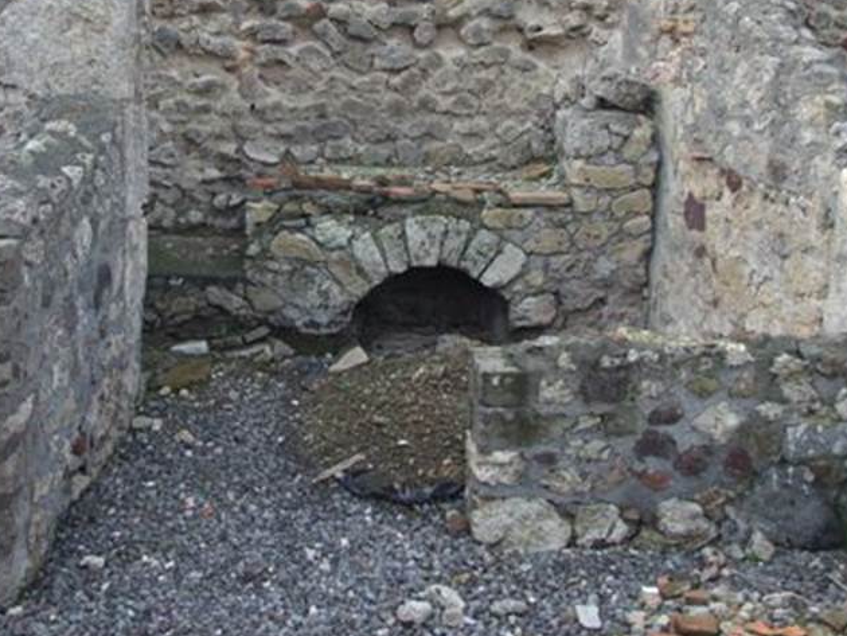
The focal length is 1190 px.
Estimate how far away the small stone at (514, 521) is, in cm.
444.9
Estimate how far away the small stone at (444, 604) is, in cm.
402.3
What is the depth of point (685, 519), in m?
4.434
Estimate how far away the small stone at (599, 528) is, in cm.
443.8
